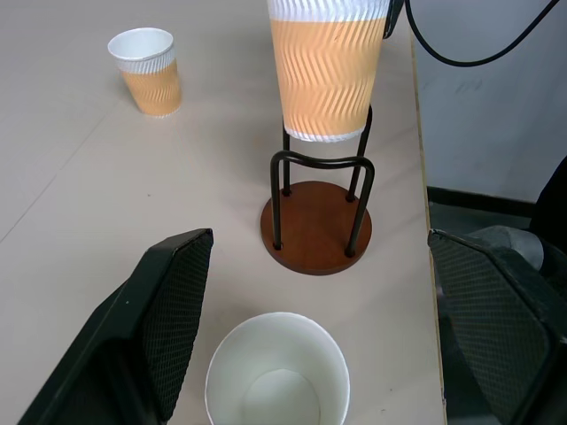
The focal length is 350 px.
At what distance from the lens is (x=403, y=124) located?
16.76 inches

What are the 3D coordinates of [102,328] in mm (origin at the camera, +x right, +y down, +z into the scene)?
(-32, 20, 60)

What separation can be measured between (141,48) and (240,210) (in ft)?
0.810

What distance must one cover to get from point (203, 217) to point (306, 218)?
0.102m

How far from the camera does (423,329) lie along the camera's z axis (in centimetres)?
27.8

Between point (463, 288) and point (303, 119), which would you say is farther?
point (303, 119)

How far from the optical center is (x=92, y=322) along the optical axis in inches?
2.43

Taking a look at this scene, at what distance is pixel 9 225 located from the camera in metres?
0.345

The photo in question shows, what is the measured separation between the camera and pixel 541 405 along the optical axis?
63 mm

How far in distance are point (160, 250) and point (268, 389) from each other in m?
0.209

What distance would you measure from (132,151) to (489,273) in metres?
0.408

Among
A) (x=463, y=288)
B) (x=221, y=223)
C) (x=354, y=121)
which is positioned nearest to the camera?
(x=463, y=288)

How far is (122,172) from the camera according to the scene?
1.270ft

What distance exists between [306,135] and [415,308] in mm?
170

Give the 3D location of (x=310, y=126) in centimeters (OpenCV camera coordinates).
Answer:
(1.8, -5.8, 23.2)

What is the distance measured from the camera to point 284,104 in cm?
23.6

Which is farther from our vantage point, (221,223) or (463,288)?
(221,223)

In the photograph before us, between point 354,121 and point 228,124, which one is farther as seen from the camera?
point 228,124

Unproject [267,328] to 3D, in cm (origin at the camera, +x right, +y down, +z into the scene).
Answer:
(-1.0, 6.9, 20.8)

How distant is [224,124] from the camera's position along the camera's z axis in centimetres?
43.3

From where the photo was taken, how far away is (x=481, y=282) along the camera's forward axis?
0.078 m

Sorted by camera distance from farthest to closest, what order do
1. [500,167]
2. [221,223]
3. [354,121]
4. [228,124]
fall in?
[500,167] > [228,124] > [221,223] > [354,121]

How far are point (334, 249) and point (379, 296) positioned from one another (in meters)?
0.055
